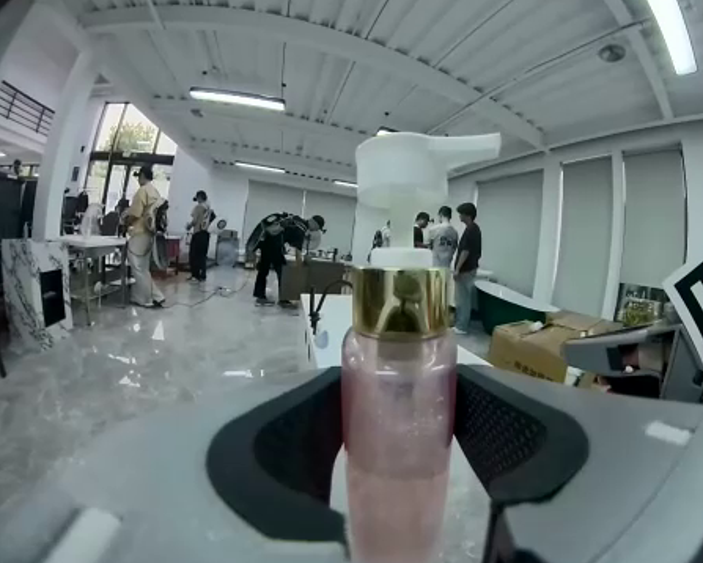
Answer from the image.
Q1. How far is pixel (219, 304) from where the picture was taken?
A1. 3439 mm

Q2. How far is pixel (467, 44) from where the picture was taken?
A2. 1357 mm

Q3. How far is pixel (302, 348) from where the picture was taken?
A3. 2425 mm

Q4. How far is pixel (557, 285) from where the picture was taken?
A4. 2651 mm

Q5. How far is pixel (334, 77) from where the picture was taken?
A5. 2275 mm

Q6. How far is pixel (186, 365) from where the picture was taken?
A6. 1797 mm

